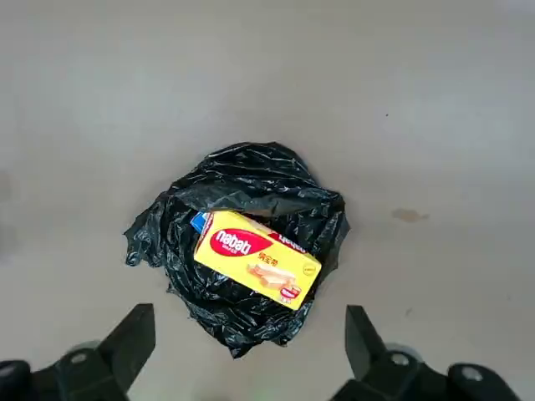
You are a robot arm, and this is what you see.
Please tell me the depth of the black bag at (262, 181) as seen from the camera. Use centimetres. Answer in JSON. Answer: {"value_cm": 56.7}
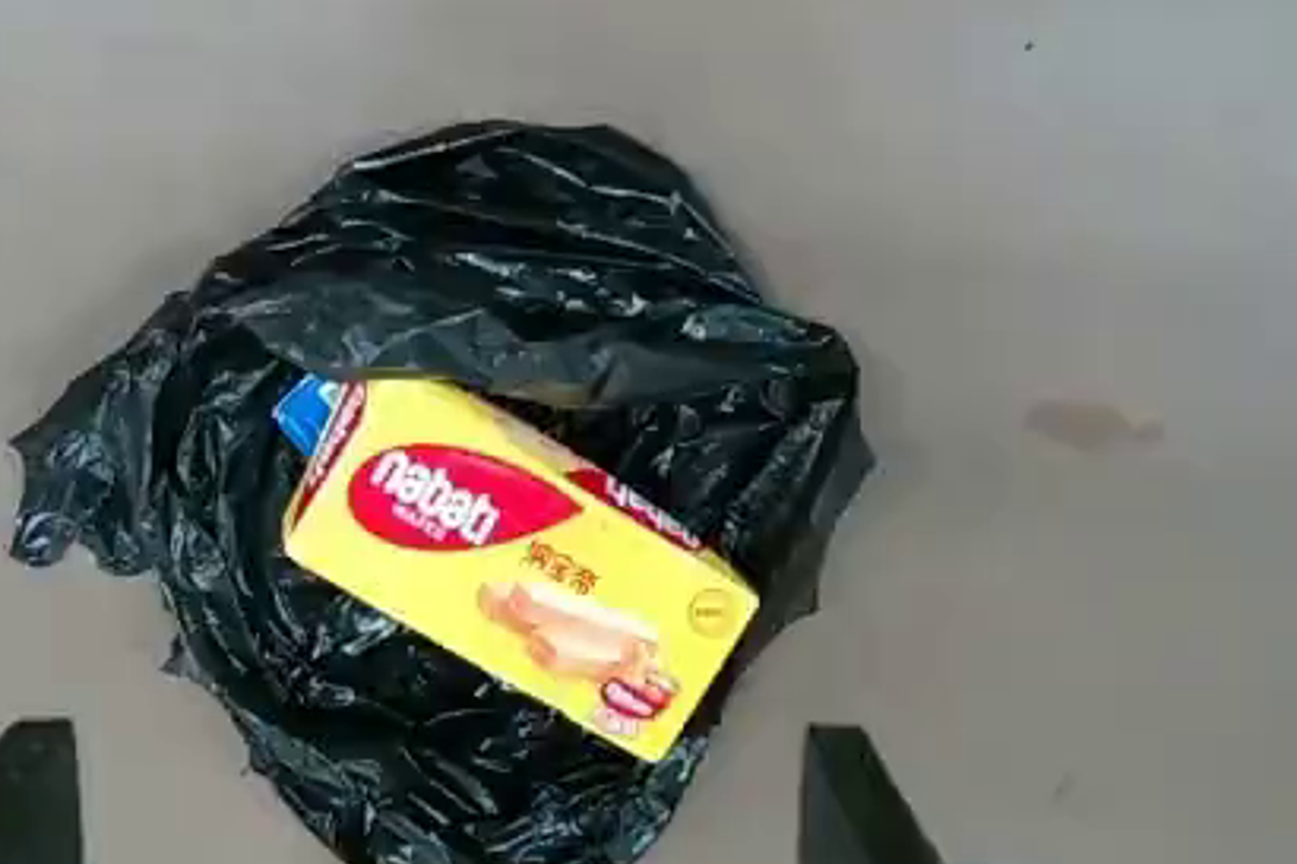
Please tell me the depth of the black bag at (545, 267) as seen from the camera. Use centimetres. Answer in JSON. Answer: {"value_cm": 56.9}
